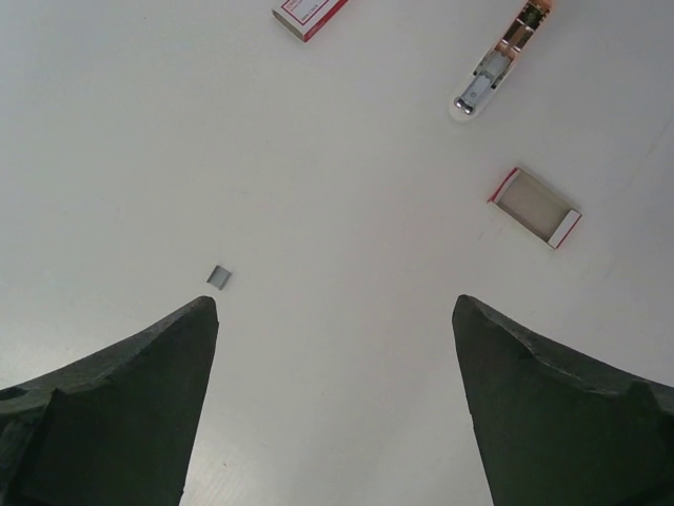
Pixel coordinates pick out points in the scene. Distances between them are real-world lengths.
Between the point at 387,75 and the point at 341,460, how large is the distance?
323 mm

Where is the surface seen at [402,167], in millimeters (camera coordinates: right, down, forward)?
(56, -73, 383)

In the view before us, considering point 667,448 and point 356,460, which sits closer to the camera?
point 667,448

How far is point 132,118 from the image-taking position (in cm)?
38.8

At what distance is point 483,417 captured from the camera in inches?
4.65

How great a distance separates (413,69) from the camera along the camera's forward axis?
39.1 centimetres

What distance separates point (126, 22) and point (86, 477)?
0.429m

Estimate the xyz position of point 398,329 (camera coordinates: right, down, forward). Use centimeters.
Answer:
(5.0, 6.2, 36.9)

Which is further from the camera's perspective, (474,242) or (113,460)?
(474,242)

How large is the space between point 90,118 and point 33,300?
0.161m

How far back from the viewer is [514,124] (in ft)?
1.263

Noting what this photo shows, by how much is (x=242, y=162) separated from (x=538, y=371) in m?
0.335

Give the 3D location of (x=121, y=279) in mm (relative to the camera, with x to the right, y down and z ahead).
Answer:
(-178, 22, 374)

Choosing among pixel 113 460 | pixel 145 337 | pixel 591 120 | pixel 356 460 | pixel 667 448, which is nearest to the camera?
pixel 667 448

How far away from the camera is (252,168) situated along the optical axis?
0.384m

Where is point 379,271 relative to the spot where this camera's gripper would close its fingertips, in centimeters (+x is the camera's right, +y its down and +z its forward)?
(3.6, -0.2, 22.4)

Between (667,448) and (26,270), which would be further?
(26,270)

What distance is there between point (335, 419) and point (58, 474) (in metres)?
0.317

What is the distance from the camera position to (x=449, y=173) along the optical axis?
1.252 feet

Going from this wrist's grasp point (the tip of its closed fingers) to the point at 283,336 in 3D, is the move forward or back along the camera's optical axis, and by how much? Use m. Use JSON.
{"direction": "forward", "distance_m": 0.220}

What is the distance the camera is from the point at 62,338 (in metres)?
0.370

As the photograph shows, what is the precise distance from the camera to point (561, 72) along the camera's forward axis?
389mm

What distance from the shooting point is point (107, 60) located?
1.291 feet

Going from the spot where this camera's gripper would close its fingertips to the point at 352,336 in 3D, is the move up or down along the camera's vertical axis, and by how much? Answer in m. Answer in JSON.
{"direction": "down", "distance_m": 0.051}

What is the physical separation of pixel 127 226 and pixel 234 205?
0.298 feet

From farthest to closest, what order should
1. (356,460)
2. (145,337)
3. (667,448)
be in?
(356,460) → (145,337) → (667,448)

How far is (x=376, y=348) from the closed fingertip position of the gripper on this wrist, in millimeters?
229
